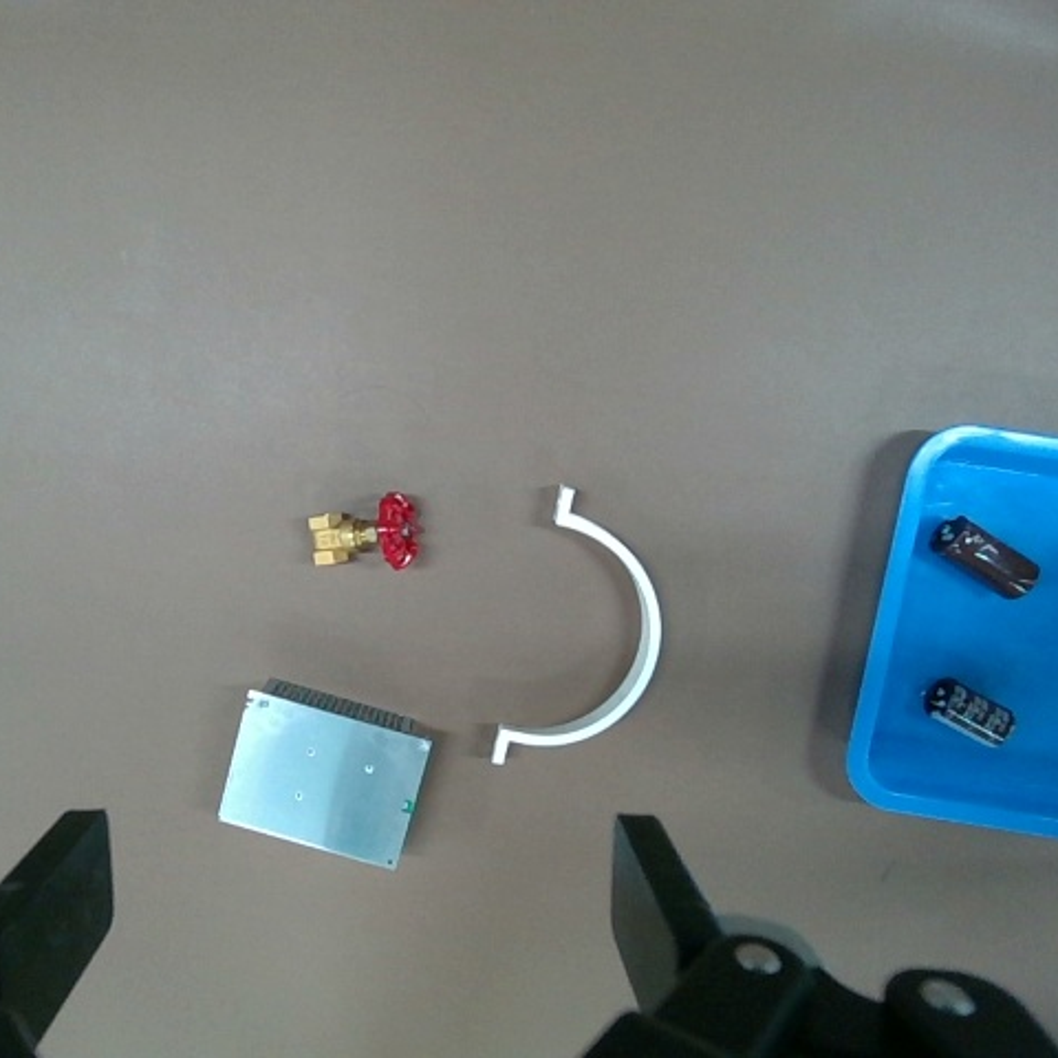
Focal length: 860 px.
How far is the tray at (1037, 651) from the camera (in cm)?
57.5
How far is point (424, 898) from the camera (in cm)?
63.3
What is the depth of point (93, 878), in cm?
14.4
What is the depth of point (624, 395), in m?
0.586
